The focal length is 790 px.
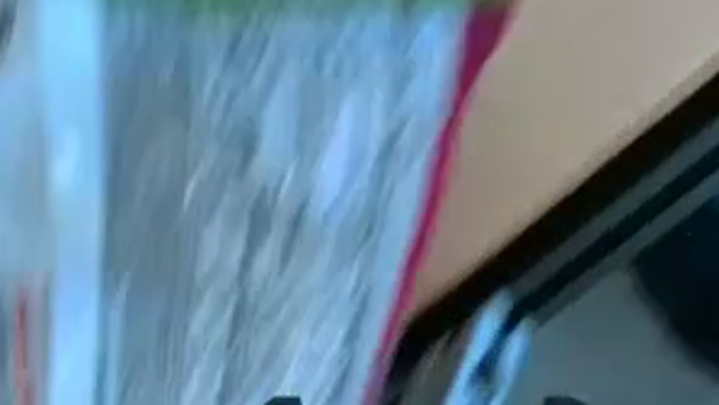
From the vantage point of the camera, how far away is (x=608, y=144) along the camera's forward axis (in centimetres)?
21.4

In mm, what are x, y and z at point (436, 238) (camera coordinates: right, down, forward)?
(21, 10, 218)

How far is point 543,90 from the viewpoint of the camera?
0.668ft

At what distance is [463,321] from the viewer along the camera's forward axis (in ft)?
0.758

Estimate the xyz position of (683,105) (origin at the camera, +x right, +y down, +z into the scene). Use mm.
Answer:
(85, -25, 212)

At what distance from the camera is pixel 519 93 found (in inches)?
7.98

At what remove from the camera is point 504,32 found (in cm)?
19.5

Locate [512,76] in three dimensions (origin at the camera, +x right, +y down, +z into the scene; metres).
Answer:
(0.038, -0.031, 0.200)

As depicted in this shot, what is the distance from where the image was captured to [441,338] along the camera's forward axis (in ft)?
0.758

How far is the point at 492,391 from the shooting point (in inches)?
8.70

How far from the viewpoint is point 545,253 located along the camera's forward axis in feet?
0.734

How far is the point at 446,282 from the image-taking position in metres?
0.225
